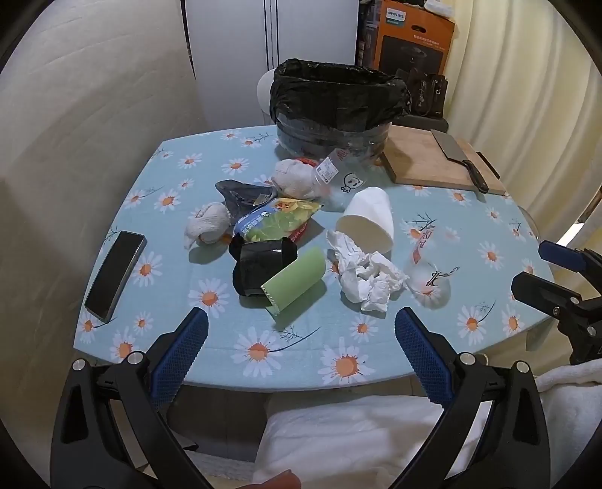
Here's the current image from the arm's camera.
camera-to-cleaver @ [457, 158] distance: 18.2 inches
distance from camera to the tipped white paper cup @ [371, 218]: 11.7 inches
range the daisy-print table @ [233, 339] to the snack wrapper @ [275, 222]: 6.5 inches
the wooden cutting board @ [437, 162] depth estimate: 17.9 inches
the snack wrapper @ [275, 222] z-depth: 12.5 inches
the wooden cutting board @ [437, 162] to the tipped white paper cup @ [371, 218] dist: 12.7 inches
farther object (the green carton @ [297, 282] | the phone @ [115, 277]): the phone
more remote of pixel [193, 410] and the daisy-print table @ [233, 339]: pixel [193, 410]
